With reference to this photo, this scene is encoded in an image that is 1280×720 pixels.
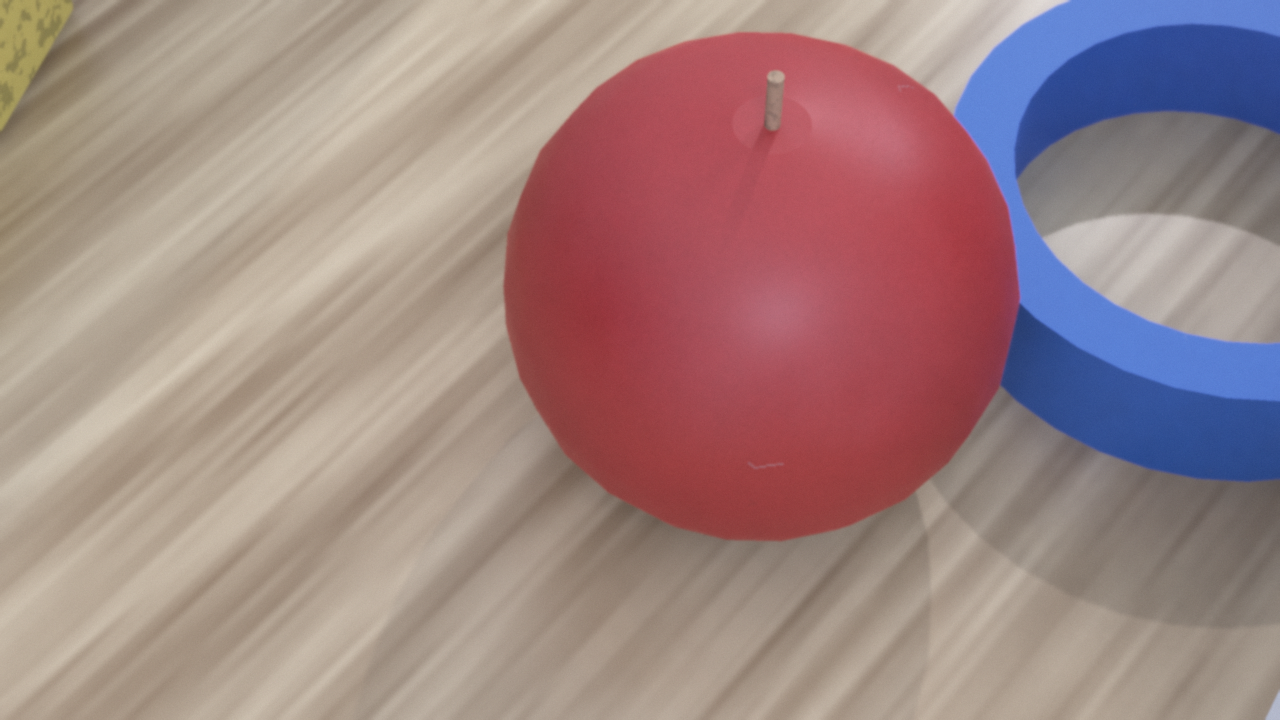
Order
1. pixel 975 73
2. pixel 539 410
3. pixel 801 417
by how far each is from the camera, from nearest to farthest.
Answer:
pixel 801 417
pixel 539 410
pixel 975 73

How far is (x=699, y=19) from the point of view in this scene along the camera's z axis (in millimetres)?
459

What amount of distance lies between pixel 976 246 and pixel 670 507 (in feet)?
0.203

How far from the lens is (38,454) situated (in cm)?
39.3

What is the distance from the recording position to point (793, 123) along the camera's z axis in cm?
33.7

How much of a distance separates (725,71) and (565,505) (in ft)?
0.279

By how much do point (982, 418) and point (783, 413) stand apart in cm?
7.9

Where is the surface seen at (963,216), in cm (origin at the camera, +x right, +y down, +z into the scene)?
(4.9, -2.2, 34.1)

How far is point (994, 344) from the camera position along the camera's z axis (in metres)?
0.348

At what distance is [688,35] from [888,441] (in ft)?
0.469

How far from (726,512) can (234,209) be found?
0.433ft

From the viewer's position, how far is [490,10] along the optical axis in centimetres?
46.0

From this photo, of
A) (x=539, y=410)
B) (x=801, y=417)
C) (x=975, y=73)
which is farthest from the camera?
(x=975, y=73)

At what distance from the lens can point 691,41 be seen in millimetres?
362

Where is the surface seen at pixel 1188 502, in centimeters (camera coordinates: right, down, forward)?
(9.5, 2.5, 38.9)

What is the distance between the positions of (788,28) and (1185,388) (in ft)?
0.413

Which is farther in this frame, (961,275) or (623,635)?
(623,635)

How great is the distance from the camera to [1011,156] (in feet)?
1.327

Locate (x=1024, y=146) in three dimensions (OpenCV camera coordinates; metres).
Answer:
(0.073, -0.040, 0.426)

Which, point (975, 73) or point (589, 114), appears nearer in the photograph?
point (589, 114)

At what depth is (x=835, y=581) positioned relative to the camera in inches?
14.91

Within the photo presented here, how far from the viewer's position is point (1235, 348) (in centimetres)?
37.9
